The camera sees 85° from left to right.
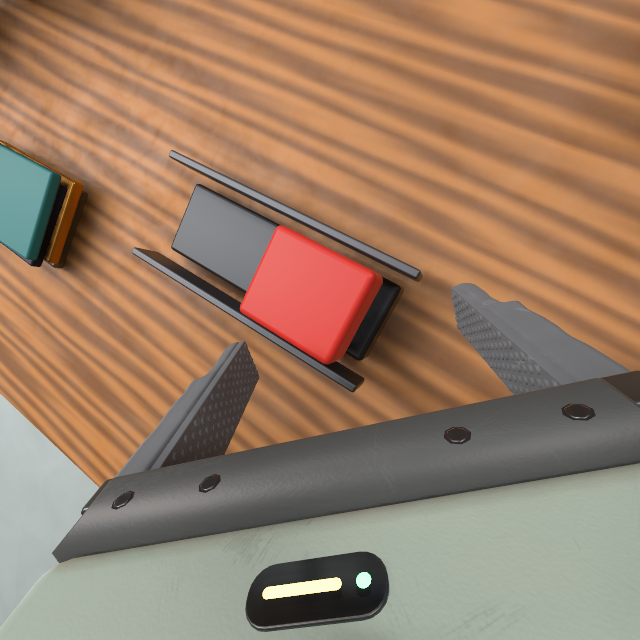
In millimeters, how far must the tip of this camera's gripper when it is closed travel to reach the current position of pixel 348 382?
78

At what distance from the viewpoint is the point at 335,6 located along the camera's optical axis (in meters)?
0.304

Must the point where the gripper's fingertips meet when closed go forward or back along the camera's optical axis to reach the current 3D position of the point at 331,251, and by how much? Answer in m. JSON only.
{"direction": "forward", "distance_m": 0.042}

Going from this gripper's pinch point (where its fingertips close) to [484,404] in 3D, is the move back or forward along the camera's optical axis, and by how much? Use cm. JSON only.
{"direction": "back", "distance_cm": 11.6}

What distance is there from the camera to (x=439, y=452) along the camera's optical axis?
0.061 m

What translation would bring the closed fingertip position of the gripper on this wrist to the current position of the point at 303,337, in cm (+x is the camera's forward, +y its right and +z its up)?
(4.8, -2.7, -0.4)

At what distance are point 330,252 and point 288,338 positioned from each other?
6.5cm

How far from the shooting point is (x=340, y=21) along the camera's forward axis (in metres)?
0.303

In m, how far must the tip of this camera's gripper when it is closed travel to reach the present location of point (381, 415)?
0.143

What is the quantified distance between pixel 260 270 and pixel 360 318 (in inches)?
3.06

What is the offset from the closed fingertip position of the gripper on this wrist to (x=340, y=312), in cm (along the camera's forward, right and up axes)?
(3.9, -0.2, 1.3)

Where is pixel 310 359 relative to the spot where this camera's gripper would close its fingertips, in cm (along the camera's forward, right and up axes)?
(7.7, -2.3, -2.2)

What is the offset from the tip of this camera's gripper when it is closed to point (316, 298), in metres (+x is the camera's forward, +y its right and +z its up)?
(0.044, -0.018, 0.022)

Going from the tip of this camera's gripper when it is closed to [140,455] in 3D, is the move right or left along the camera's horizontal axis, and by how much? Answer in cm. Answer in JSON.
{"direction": "left", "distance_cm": 7.2}

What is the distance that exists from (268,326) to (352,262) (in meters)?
0.073

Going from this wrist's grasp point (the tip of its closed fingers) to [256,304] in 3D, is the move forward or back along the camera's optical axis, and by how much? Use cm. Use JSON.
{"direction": "forward", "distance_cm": 5.9}

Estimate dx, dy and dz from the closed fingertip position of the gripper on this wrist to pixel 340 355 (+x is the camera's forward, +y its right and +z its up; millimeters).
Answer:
(60, -1, -17)

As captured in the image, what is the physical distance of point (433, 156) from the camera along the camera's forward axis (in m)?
0.280

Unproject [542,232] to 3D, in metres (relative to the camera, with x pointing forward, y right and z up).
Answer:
(0.257, 0.165, 0.065)

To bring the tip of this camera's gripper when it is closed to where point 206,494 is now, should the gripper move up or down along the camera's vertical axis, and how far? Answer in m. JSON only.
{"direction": "down", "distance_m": 0.027}
